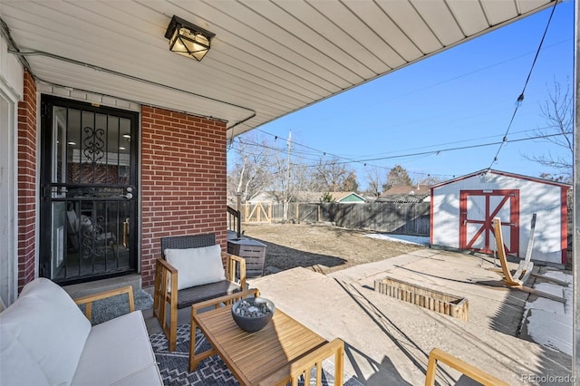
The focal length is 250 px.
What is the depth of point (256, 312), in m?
1.818
